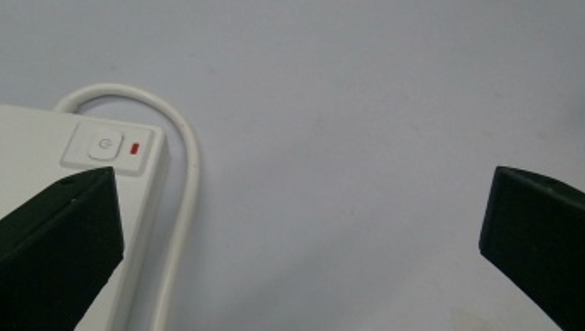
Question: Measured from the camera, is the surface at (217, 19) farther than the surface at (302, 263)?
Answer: yes

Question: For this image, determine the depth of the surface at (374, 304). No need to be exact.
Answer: 182 mm

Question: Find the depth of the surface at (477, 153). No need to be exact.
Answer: 254 mm

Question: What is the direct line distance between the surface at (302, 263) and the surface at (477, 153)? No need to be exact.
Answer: 148 mm

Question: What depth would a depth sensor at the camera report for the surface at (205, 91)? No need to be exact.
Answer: 241 mm

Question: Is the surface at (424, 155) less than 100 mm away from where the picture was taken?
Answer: no

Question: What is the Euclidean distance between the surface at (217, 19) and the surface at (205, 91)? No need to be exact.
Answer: 77 mm

